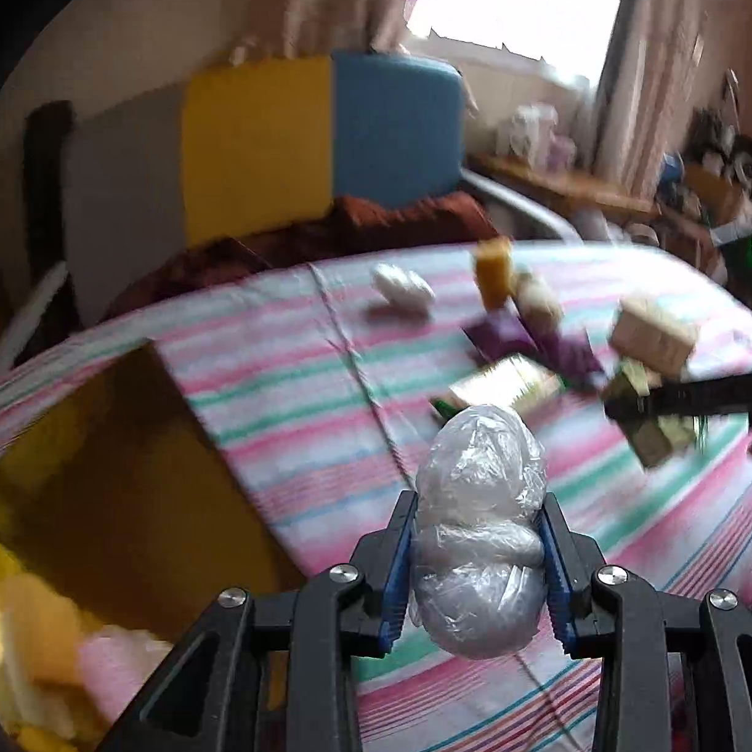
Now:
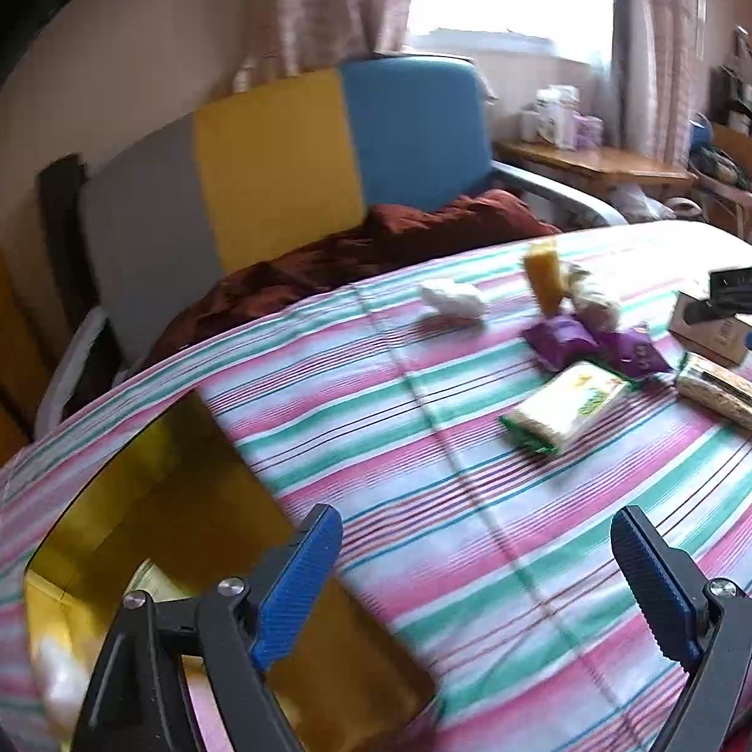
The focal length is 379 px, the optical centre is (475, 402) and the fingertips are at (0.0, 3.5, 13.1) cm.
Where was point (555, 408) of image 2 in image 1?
[488, 397]
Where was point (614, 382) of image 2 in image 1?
[548, 379]
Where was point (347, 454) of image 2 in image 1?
[283, 419]
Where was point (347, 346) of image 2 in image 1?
[296, 319]
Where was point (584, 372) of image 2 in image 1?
[520, 366]
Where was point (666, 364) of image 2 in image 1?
[602, 370]
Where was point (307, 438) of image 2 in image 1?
[248, 400]
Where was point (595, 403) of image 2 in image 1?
[527, 396]
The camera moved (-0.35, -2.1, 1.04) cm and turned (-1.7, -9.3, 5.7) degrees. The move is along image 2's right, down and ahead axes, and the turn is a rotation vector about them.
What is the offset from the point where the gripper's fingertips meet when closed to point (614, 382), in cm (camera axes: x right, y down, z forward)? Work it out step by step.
Match in image 1: (548, 379)
Lens distortion: small
With the camera's turn undone = (548, 379) rotated by (1.7, 9.3, -5.7) degrees = (611, 356)
Parallax in y = 356 - 382 = -26 px
Pixels from centre = 356 - 402 = -46 px
Depth = (focal length * move down - pixels from centre * move ahead) / parallax = (379 * (-2.1) - (-46) * 1.04) / (-26) = (-795.9 - (-47.84)) / (-26) = -748.06 / (-26) = 28.8 cm
Right of the camera: about 11.2 cm
Down from the camera: about -1.6 cm
From the fingertips = (right, down, depth) - fingertips = (11.2, -1.6, 28.8) - (0.0, 3.5, 13.1) = (11.2, -5.1, 15.7) cm
Would closing now pinch that exact spot? no
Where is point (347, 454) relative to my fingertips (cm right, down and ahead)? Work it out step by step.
Match in image 1: (283, 419)
Lens distortion: large, but it mostly cancels out here
With the camera's turn undone = (283, 419) rotated by (1.7, 9.3, -5.7) degrees = (357, 422)
Parallax in y = 422 - 454 = -32 px
Pixels from centre = 422 - 402 = 20 px
Depth = (focal length * move down - pixels from centre * move ahead) / parallax = (379 * (-2.1) - 20 * 1.04) / (-32) = (-795.9 - 20.8) / (-32) = -816.7 / (-32) = 25.5 cm
Right of the camera: about -9.1 cm
Down from the camera: about 3.7 cm
From the fingertips = (right, down, depth) - fingertips = (-9.1, 3.7, 25.5) - (0.0, 3.5, 13.1) = (-9.1, 0.2, 12.4) cm
Would closing now pinch that exact spot? no
